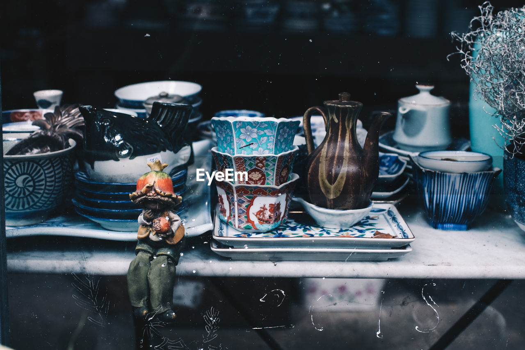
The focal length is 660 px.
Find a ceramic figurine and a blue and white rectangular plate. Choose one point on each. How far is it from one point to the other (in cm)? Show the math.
Ceramic figurine: at (156, 245), depth ~ 82.6 cm
Blue and white rectangular plate: at (320, 235), depth ~ 90.2 cm
Difference in the image plane ~ 21.2 cm
Depth difference = 90.2 - 82.6 = 7.6 cm
Total distance = sqrt(difference in the image plane**2 + depth difference**2) = sqrt(21.2**2 + 7.6**2) = 22.5 cm
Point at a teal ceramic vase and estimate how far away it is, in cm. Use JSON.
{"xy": [487, 140], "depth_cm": 99.4}
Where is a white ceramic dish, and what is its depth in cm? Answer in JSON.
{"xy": [117, 229], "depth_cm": 90.6}
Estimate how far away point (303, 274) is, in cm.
88.8
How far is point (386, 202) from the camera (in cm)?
100.2
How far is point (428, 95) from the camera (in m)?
0.98
